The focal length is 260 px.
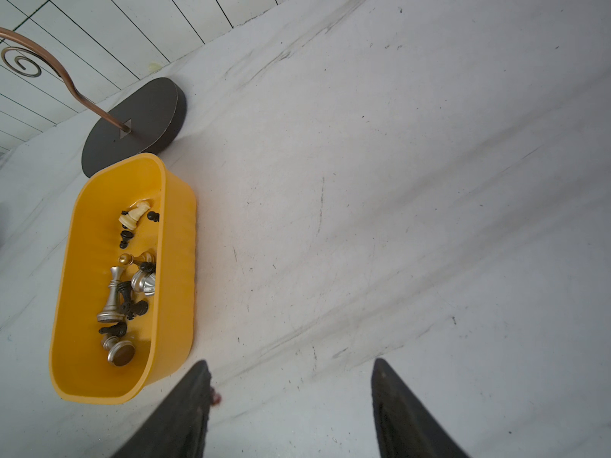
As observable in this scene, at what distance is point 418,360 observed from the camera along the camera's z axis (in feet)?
0.693

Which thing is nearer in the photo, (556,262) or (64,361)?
(556,262)

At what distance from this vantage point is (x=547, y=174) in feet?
0.697

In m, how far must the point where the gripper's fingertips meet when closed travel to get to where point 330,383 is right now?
0.156

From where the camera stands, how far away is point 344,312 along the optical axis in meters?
0.238

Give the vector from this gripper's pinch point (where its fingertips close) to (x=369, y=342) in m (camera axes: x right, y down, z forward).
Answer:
(0.060, 0.041, 0.130)

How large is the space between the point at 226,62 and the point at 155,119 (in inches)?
5.20

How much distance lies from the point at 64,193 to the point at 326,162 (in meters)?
0.503

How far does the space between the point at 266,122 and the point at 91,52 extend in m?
0.356

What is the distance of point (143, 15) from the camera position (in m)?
0.366

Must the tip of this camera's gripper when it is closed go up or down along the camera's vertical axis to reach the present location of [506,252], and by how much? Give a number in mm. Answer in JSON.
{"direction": "up", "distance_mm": 34}

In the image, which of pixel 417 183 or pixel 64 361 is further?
pixel 64 361

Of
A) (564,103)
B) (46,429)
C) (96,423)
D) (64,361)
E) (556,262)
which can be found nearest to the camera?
(556,262)

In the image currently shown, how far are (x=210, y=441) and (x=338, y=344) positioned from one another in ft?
0.531

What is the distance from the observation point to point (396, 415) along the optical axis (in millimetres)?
75

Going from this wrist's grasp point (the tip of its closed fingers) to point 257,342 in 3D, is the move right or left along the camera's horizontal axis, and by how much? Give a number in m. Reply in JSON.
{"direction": "left", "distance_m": 0.044}

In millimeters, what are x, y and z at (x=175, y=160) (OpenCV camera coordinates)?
(-191, -94, 362)

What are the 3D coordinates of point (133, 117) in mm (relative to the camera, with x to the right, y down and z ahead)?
(-275, -166, 390)

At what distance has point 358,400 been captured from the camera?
0.218 metres

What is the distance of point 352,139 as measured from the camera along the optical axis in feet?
0.902

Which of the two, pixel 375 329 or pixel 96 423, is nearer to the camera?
pixel 375 329

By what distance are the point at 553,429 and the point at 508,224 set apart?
0.129 m

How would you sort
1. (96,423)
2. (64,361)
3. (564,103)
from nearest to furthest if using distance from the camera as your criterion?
(564,103) → (64,361) → (96,423)

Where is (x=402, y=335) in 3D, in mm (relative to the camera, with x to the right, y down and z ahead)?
(79, 82, 219)

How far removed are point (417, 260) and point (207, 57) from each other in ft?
1.325

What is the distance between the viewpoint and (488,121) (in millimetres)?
236

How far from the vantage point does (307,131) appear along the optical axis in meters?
0.296
